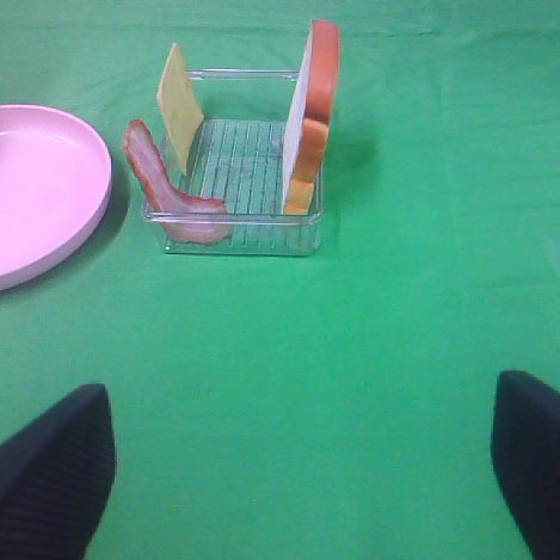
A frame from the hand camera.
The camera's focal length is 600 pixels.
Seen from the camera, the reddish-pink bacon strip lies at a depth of 18 in.
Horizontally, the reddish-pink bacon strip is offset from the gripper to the left.
